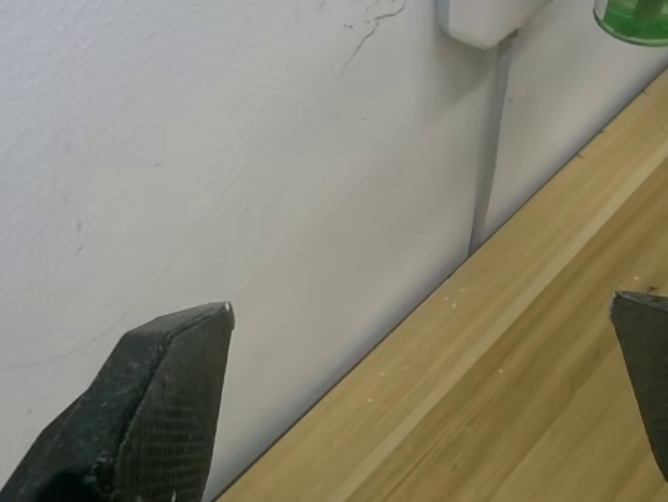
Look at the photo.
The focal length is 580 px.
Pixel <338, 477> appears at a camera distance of 12.4 in.
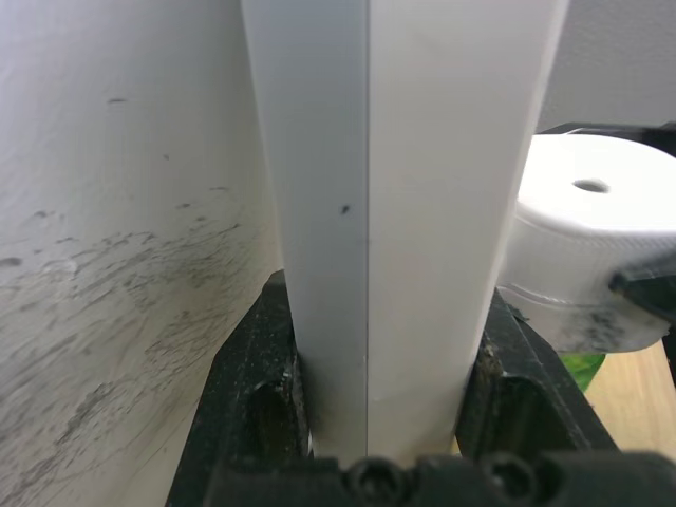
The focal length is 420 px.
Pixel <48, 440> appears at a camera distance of 2.9 in.
